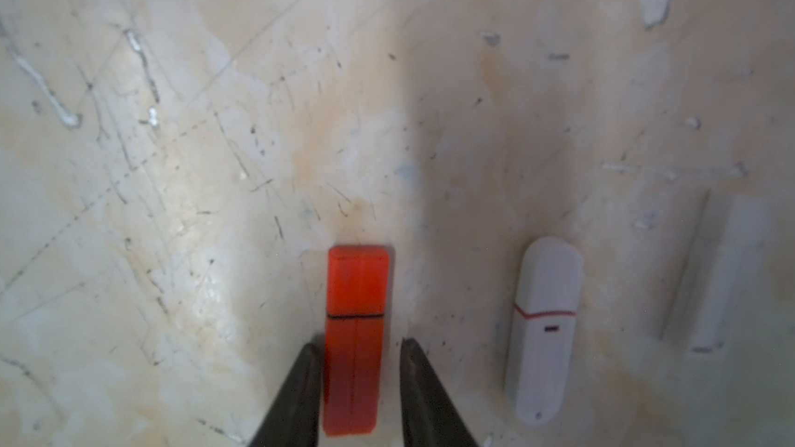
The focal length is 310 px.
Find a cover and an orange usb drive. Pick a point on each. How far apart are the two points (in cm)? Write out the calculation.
Cover: pixel (358, 281), depth ≈ 8.8 cm
Orange usb drive: pixel (355, 342), depth ≈ 9.1 cm
Difference in the image plane ≈ 1.8 cm
Depth difference = 9.1 − 8.8 = 0.3 cm
Straight-line distance = √(difference in the image plane² + depth difference²) = √(1.8² + 0.3²) = 1.8 cm
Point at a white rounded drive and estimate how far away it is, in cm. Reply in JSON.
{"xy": [543, 327], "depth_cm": 9.9}
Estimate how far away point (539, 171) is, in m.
0.096
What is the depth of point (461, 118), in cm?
9.0
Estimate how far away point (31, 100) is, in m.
0.074
